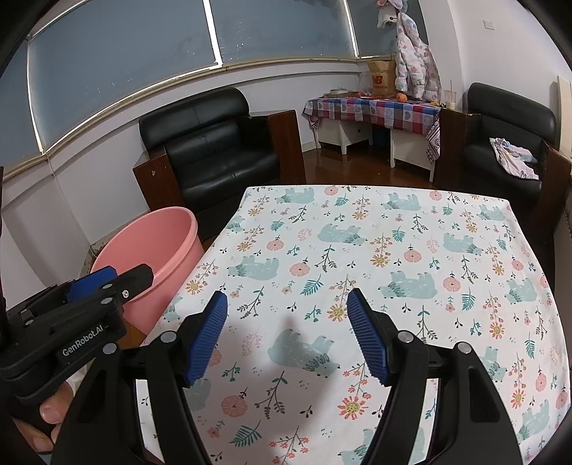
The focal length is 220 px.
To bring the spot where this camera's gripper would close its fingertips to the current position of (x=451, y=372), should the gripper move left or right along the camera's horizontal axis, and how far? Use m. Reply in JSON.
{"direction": "right", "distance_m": 0.059}

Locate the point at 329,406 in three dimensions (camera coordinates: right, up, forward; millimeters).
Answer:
(33, -134, 132)

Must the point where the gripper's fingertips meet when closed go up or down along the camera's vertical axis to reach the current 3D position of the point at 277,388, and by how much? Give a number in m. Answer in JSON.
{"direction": "down", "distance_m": 0.091}

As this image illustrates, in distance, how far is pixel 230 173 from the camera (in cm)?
107.0

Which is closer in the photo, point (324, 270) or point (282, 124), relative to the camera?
point (324, 270)

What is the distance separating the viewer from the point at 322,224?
12.43 inches

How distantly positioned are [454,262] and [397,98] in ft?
5.108

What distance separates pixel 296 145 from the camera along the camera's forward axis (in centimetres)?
119.0

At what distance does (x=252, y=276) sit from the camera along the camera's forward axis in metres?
0.262

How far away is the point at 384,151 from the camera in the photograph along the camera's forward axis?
1.829 m

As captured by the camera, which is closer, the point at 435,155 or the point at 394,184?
the point at 435,155

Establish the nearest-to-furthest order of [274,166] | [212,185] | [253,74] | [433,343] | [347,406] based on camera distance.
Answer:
1. [347,406]
2. [433,343]
3. [212,185]
4. [274,166]
5. [253,74]

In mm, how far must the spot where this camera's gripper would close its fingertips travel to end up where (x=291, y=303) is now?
101

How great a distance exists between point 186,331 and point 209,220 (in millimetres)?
1116

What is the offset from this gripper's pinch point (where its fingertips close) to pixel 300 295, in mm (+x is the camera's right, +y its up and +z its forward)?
(13, -27, 100)

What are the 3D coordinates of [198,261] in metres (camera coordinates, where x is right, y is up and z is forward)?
(-0.129, -0.037, 0.304)

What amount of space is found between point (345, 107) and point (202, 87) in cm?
114.8

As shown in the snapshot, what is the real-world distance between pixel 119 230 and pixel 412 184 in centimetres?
229.0

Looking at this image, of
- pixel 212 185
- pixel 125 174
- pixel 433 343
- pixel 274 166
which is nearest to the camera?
pixel 433 343

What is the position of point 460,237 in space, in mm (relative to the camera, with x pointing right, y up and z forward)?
(242, -2, 238)

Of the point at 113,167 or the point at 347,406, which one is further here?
the point at 113,167

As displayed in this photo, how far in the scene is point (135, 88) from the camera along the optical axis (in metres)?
1.040

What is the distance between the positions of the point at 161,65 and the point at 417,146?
1.945 meters

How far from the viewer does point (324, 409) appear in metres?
0.131

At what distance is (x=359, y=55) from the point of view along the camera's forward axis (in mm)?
1791

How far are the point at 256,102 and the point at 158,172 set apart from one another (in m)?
1.188

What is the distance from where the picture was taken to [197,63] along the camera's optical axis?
119.5 centimetres
